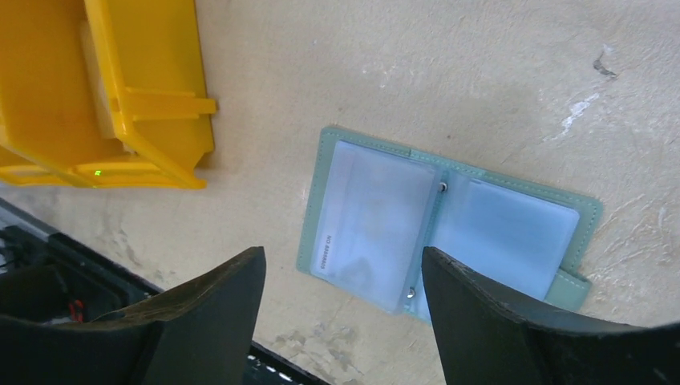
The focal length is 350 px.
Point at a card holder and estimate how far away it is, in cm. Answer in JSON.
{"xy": [400, 200], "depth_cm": 20.7}
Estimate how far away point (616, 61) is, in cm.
15.9
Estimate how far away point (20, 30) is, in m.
0.232
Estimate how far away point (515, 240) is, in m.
0.183
